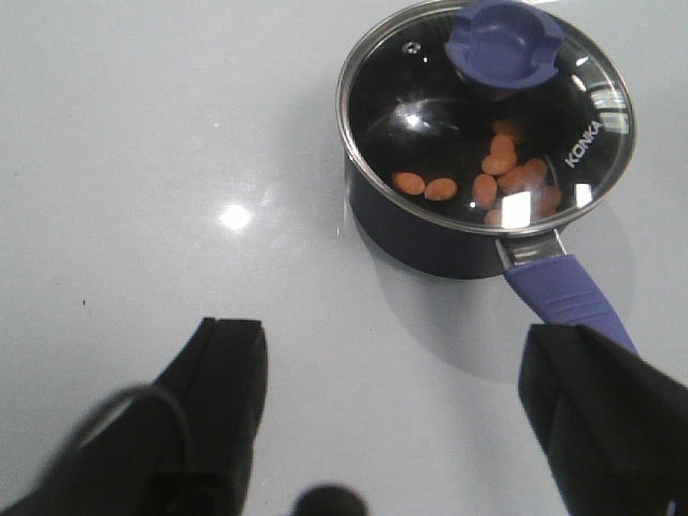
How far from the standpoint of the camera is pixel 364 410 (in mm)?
322

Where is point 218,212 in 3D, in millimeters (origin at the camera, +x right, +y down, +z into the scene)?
(-91, -16, 380)

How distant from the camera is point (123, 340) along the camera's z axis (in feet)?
1.117

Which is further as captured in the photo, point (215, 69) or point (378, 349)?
point (215, 69)

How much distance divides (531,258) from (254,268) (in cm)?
18.1

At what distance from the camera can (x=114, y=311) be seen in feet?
1.144

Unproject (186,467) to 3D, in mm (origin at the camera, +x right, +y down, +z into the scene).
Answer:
(-21, 30, 69)

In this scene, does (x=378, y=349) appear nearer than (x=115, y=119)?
Yes

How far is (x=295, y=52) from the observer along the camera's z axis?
17.70 inches

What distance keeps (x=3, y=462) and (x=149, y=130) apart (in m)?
0.243

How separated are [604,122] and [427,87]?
0.454ft

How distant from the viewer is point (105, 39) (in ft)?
1.495

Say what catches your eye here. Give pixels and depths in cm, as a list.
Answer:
- pot [430, 237]: 29.5 cm

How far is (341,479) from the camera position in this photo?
305mm

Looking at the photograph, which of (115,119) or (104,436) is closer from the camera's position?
(104,436)

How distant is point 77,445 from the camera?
7.1 centimetres

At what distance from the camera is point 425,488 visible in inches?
11.94

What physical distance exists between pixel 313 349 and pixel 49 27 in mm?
368
